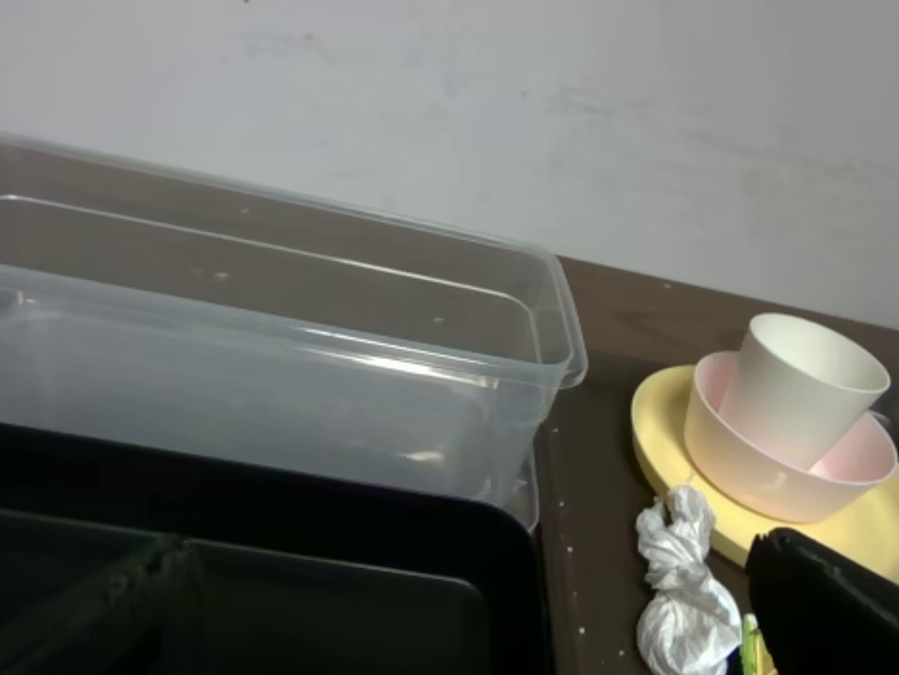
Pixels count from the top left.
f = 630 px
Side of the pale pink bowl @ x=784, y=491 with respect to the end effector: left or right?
Right, no doubt.
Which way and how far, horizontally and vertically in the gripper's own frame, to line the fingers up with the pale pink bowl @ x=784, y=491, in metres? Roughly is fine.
Shift 0.17 metres to the right and 0.15 metres down.
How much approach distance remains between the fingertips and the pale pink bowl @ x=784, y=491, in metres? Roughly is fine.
Close to 0.20 metres.
